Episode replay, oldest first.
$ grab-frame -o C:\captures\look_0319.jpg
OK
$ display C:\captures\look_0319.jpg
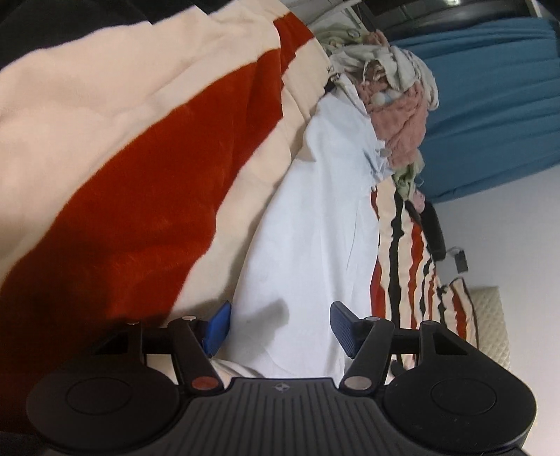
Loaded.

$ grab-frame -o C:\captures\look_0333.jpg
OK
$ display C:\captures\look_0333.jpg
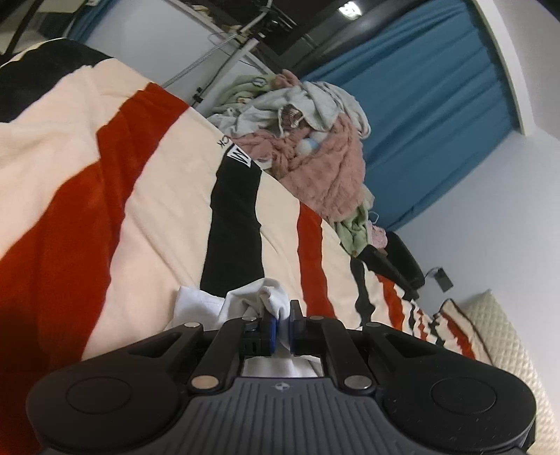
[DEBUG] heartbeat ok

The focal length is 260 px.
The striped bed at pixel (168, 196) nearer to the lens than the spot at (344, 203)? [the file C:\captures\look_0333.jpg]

Yes.

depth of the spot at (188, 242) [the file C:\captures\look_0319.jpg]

Roughly 6.1 inches.

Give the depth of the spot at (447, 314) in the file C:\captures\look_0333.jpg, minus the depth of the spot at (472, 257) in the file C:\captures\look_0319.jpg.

-14.8 inches.

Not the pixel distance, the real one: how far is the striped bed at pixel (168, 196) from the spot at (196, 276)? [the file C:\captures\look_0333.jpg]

Roughly 4.6 inches.

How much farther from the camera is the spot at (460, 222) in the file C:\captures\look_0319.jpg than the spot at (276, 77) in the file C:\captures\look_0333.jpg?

29.9 inches.

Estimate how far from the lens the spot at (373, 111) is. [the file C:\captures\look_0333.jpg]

Roughly 58.5 inches.

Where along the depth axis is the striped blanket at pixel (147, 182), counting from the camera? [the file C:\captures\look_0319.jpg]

Roughly 5.2 inches.

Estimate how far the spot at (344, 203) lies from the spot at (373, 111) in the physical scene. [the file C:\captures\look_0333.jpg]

Roughly 30.5 inches.

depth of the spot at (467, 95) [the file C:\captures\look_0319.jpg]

Roughly 50.4 inches.

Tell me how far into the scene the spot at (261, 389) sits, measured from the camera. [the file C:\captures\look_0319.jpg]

Roughly 2.3 inches.

